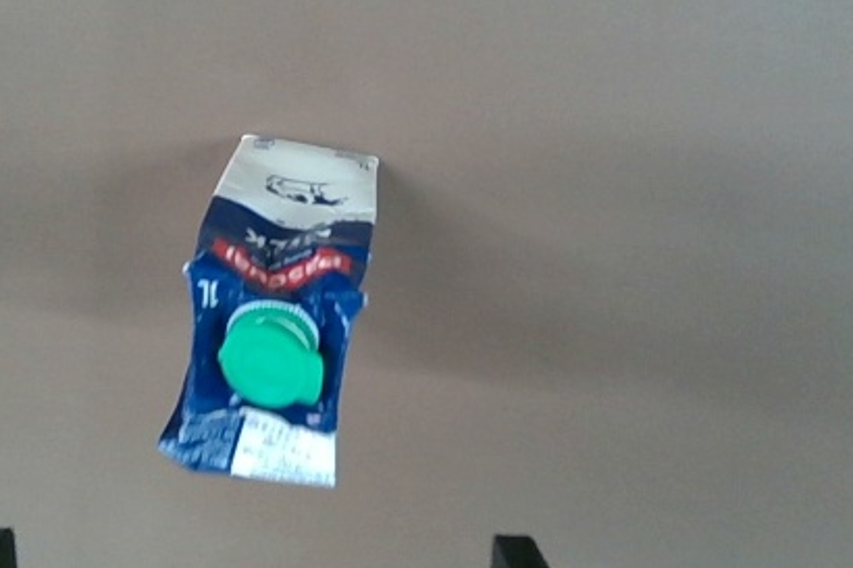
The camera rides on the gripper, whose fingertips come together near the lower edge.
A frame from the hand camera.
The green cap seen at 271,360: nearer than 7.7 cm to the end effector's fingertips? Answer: No
